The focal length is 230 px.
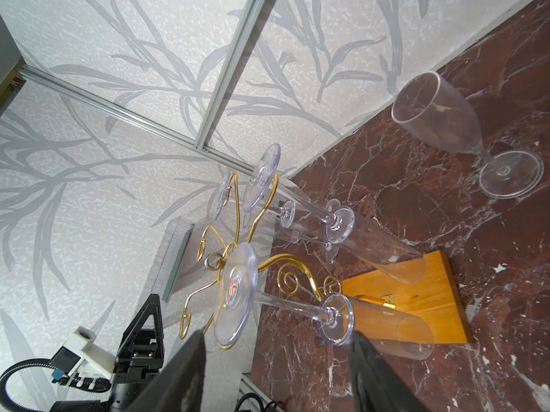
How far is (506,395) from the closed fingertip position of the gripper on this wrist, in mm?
357

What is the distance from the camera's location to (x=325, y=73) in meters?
0.598

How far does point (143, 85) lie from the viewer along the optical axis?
0.732m

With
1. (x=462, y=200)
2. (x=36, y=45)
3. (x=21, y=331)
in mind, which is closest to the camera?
(x=462, y=200)

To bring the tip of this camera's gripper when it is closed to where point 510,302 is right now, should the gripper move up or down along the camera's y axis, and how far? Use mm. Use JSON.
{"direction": "down", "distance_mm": 62}

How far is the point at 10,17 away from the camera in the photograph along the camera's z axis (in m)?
0.600

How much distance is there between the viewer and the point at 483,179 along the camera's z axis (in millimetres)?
358

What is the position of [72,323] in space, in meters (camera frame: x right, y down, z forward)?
(-0.581, 0.317, 0.658)

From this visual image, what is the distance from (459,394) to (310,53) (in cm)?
64.8

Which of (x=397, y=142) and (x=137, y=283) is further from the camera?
(x=137, y=283)

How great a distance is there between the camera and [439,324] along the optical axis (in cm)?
33.4

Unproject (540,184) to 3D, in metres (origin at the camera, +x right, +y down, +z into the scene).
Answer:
(0.341, -0.026, 0.300)

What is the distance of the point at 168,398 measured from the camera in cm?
6.2

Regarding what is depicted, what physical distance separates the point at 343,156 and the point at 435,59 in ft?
0.944

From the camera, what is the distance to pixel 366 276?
469mm

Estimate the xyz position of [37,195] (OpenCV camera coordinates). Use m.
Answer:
(-0.711, -0.029, 0.689)

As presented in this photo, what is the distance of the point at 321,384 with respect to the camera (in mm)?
507

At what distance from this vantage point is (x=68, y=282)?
2.212ft

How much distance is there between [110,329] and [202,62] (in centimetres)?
77.7

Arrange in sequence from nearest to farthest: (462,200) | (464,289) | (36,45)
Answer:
(464,289) < (462,200) < (36,45)

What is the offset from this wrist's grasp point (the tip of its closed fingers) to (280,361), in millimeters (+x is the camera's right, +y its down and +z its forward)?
(17, 364, 565)

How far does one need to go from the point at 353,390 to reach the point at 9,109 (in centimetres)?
110.8

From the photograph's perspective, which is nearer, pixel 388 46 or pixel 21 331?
pixel 388 46

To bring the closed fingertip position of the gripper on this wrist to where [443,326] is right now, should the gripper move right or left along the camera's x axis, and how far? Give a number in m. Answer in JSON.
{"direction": "right", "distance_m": 0.241}

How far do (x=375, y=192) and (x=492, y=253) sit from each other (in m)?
0.248

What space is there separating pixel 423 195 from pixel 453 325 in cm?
21.0

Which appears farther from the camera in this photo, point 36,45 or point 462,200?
point 36,45
